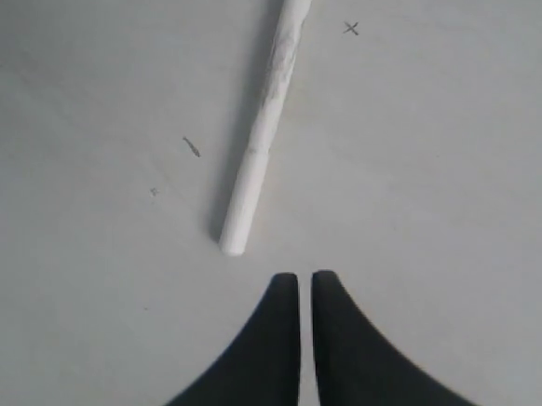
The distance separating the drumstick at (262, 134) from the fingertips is 143 mm.
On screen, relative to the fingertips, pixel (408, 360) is lower.
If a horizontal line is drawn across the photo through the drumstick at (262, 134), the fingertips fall below it.
